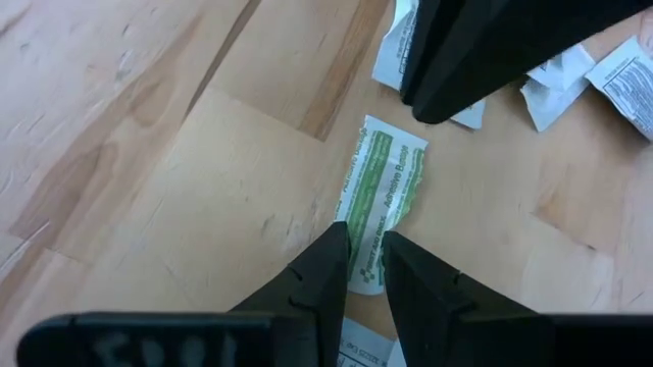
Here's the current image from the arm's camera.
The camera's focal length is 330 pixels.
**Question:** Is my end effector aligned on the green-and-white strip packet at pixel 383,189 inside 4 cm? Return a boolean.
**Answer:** True

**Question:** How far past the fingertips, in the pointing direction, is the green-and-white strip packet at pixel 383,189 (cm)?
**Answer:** 0.9 cm

